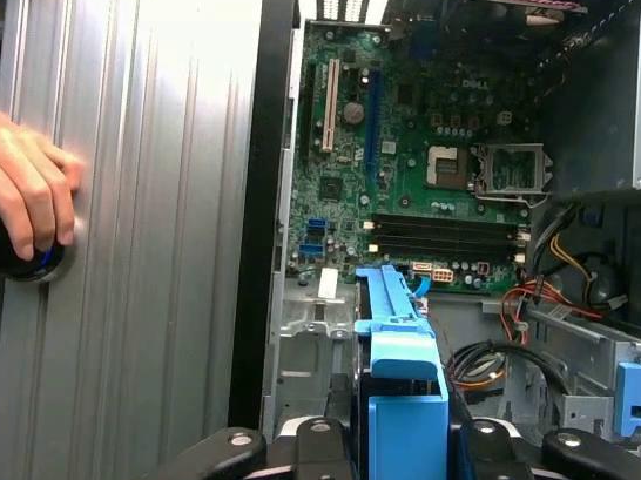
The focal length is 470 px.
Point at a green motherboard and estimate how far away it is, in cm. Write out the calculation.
Location: (392, 126)
Endpoints: (405, 271), (421, 60)
Apparent size = sqrt((421 - 405)^2 + (271 - 60)^2) = 212 px
Actual size: about 20.3 cm
Depth = focal length * actual size / apparent size = 470 * 20.3 / 212 = 45.0 cm
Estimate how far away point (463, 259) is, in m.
0.44
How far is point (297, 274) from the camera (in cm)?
43.1
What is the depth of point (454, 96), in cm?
44.5
